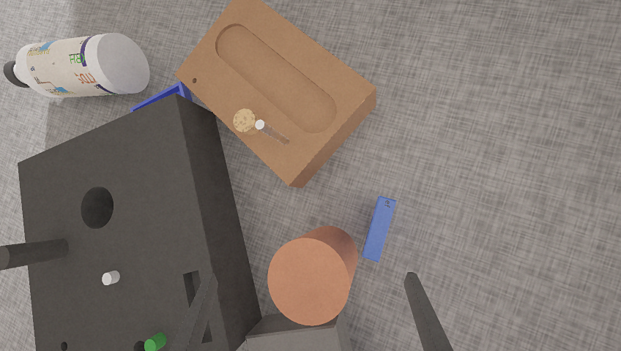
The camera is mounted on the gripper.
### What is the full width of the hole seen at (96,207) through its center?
~3.7 centimetres

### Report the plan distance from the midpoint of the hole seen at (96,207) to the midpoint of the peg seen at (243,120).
~15.4 centimetres

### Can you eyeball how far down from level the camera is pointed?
~75°

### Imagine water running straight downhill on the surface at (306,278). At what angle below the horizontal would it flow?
~0°

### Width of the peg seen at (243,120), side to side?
~1.9 centimetres

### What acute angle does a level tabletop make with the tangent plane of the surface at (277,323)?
~90°

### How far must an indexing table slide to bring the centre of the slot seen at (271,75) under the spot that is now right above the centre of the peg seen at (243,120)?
~4.4 centimetres

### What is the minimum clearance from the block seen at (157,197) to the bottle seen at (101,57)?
~4.5 centimetres

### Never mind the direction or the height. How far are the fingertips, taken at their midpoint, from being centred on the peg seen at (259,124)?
~9.0 centimetres

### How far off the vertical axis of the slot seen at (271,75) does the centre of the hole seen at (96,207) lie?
~18.9 centimetres

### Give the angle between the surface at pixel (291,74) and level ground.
~0°

